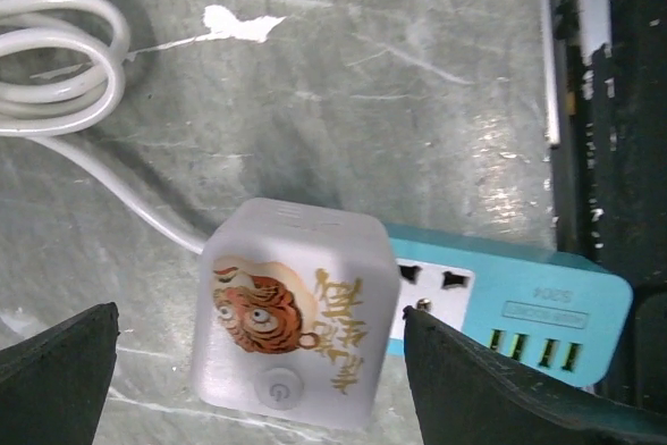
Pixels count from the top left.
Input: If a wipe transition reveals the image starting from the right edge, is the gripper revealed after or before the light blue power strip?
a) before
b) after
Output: b)
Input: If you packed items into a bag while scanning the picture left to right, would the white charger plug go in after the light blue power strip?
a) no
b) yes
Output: a)
